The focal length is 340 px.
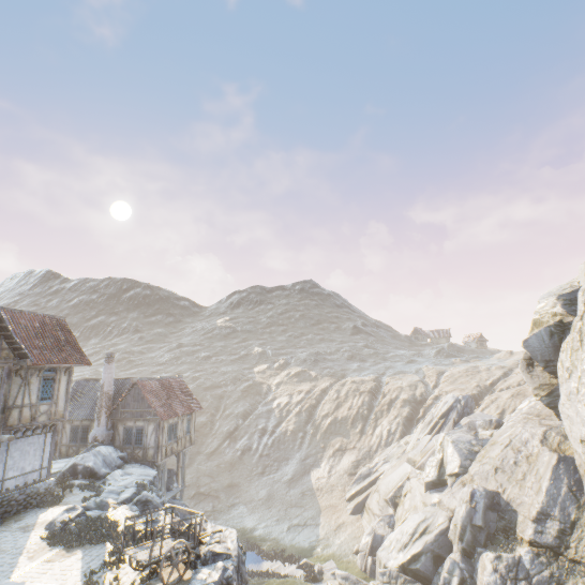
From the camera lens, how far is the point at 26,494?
56.2 ft

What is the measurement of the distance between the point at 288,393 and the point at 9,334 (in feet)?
177

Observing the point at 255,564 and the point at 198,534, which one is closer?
the point at 198,534

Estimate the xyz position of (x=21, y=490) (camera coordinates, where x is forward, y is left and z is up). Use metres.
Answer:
(17.02, 13.43, -9.82)

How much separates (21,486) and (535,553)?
26862mm

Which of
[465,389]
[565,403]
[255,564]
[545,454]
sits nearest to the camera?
[565,403]

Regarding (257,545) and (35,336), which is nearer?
(35,336)

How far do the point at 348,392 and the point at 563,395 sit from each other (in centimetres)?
4186

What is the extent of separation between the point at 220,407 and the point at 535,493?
50.1 meters

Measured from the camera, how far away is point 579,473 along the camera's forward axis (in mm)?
19766

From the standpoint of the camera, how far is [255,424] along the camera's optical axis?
54.9 meters

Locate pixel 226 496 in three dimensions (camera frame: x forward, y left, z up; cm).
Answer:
(4125, 788, -2432)

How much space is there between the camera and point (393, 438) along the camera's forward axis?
1815 inches

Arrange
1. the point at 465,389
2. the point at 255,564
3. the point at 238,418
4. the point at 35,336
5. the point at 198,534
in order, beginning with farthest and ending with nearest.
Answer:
the point at 238,418
the point at 465,389
the point at 255,564
the point at 35,336
the point at 198,534

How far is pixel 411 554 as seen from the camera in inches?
918

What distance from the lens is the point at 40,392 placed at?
1774 centimetres

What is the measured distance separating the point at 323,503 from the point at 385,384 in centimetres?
2875

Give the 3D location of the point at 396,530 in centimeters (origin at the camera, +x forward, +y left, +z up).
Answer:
(2697, -801, -1837)

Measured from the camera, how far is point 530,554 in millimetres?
18945

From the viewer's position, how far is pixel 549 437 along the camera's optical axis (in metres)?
23.3

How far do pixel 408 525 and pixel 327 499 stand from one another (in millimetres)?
14448

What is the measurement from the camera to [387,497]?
33062 mm

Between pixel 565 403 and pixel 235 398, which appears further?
pixel 235 398
